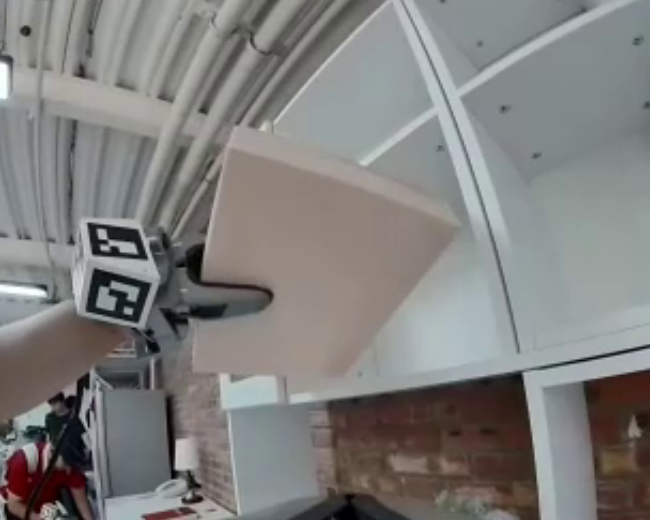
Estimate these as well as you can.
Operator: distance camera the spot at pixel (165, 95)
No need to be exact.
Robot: ~177 cm
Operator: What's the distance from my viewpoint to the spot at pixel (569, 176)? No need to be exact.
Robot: ~45 cm
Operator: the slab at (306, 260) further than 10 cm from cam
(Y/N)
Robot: Y
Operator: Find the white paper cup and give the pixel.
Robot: The camera can't see the white paper cup from here.
